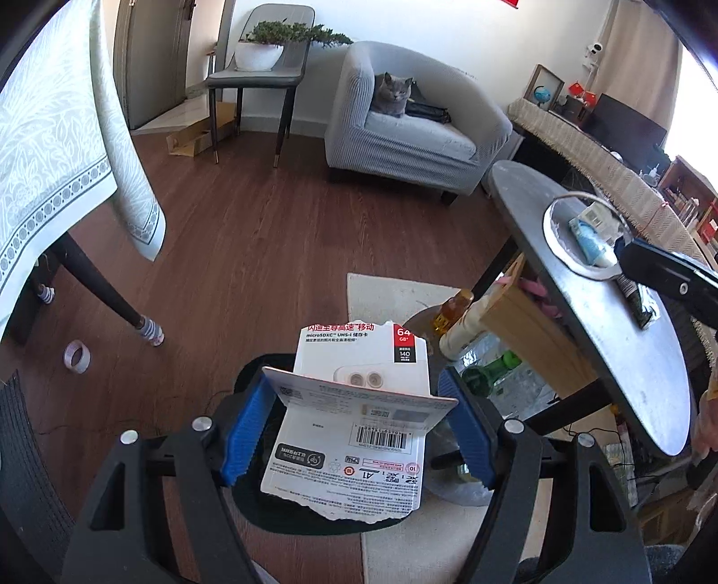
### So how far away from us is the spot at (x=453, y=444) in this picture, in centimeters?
45.1 cm

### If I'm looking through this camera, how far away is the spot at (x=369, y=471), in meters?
0.112 m

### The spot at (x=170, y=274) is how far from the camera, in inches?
26.3 in

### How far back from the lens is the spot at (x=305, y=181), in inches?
43.1 in

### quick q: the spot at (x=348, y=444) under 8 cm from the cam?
no

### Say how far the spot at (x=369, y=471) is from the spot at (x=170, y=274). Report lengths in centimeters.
79.4 cm

